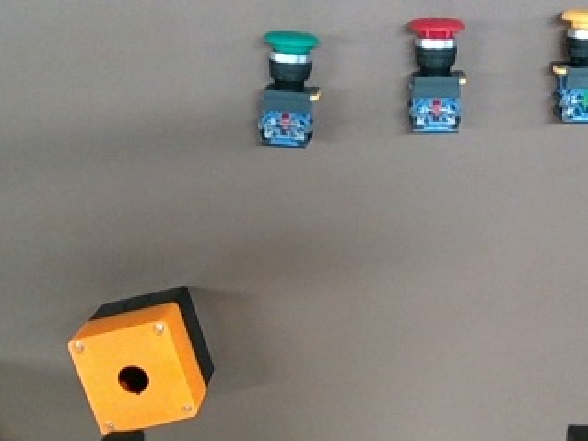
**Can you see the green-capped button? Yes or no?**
Yes.

